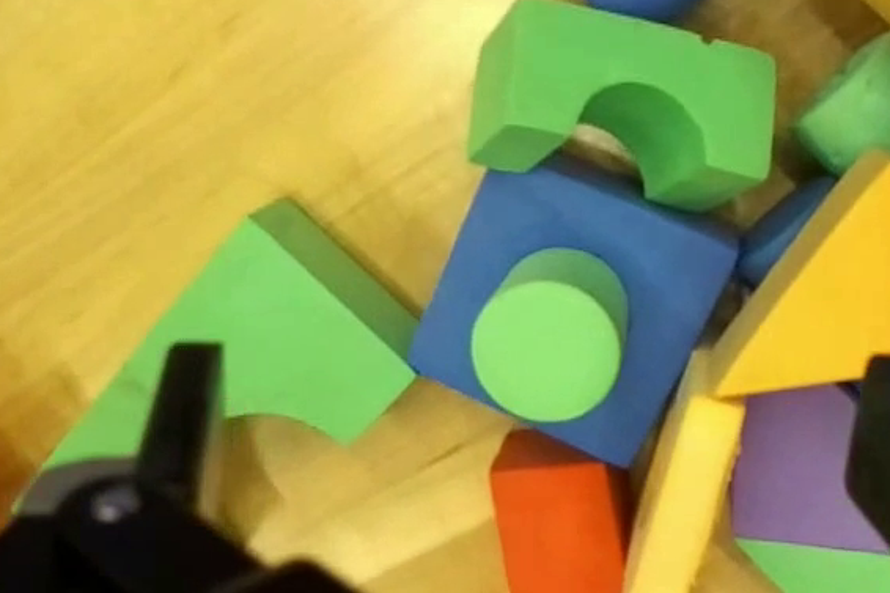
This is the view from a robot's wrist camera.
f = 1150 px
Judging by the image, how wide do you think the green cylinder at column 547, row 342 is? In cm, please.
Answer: It's about 3.9 centimeters across.
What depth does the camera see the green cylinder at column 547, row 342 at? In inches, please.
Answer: 11.8 inches, roughly.
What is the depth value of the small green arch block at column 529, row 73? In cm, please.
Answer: Estimated at 30.3 centimeters.
